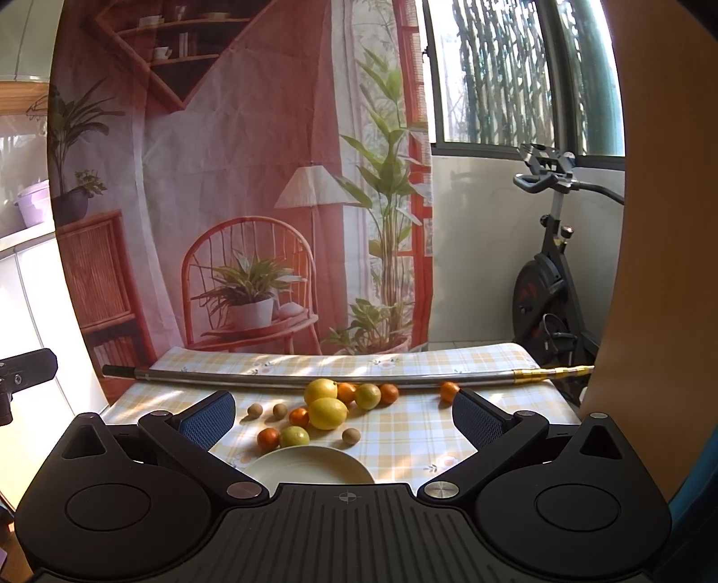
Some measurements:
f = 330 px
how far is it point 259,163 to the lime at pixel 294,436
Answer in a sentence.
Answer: The Euclidean distance from point 259,163 to the lime at pixel 294,436 measures 71.4 cm.
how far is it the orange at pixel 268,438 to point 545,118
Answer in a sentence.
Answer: The Euclidean distance from the orange at pixel 268,438 to point 545,118 measures 193.0 cm.
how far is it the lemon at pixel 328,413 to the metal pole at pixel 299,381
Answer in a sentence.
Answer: The Euclidean distance from the lemon at pixel 328,413 to the metal pole at pixel 299,381 measures 13.8 cm.
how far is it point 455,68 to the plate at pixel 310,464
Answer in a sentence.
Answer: The Euclidean distance from point 455,68 to the plate at pixel 310,464 measures 185.7 cm.
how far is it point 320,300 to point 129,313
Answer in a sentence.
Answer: The Euclidean distance from point 320,300 to point 129,313 measures 59.2 cm.
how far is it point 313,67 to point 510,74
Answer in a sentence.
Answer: The Euclidean distance from point 313,67 to point 510,74 measures 120.7 cm.
